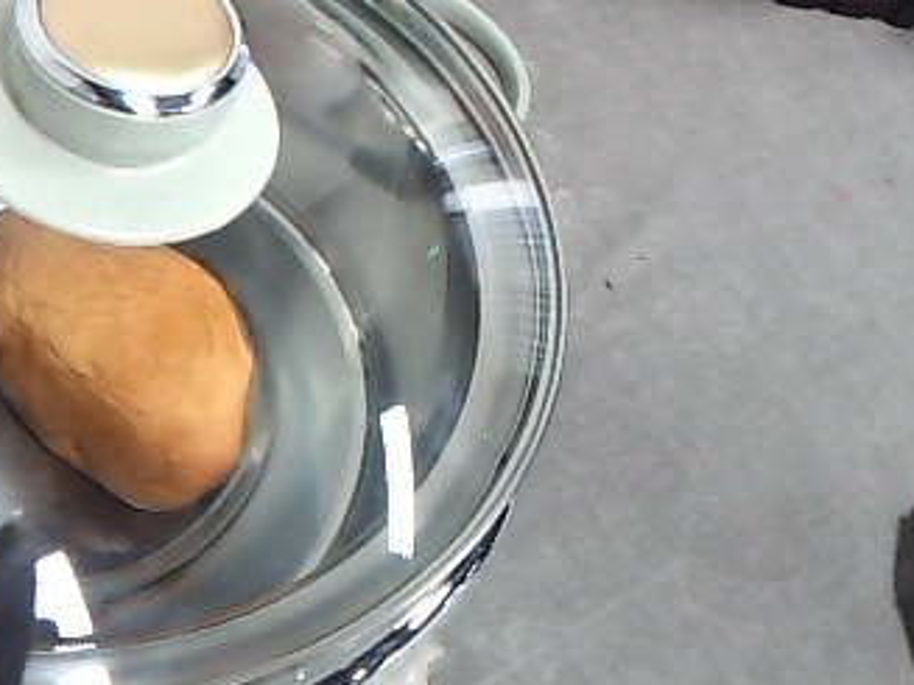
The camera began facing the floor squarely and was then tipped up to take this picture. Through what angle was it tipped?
38°.
